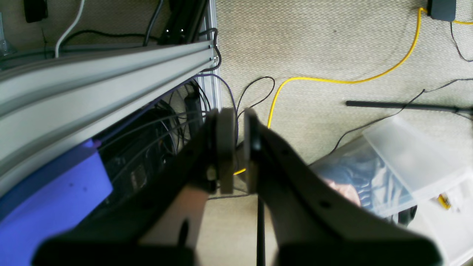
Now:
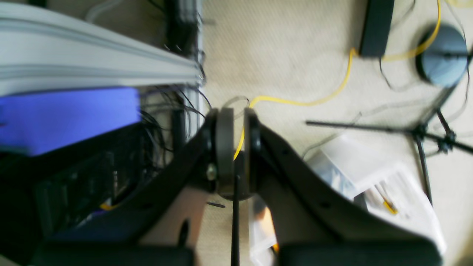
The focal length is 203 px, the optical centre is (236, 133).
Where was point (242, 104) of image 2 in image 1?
[267, 85]
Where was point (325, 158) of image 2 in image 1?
[366, 143]
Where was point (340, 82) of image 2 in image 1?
[399, 49]
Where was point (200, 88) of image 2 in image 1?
[216, 70]
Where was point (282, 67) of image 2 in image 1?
[319, 35]
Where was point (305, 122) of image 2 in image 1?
[344, 103]
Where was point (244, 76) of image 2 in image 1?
[268, 50]
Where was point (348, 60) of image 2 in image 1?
[417, 19]
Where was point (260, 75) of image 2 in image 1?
[289, 48]
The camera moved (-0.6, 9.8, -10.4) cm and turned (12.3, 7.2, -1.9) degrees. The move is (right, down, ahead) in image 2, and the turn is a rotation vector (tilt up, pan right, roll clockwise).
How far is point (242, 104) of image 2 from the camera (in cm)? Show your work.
Same point in image 1: (267, 85)
Lens distortion: small
Corrected for the turn = (267, 85) rotated by (-12.3, -7.2, 1.9) degrees = (241, 130)
Shift in y = 130 - 104 = 26 px
Pixels from centre = 130 - 133 = -3 px
Depth = (focal length * move down - pixels from centre * move ahead) / shift = (203 * 9.8 - (-3) * (-10.4)) / 26 = (1989.4 - 31.2) / 26 = 1958.2 / 26 = 75.3 cm
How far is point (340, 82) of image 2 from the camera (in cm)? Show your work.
Same point in image 1: (399, 49)
Lens distortion: small
Corrected for the turn = (399, 49) rotated by (-12.3, -7.2, 1.9) degrees = (355, 105)
Shift in y = 105 - 82 = 23 px
Pixels from centre = 105 - 133 = -28 px
Depth = (focal length * move down - pixels from centre * move ahead) / shift = (203 * 9.8 - (-28) * (-10.4)) / 23 = (1989.4 - 291.2) / 23 = 1698.2 / 23 = 73.8 cm
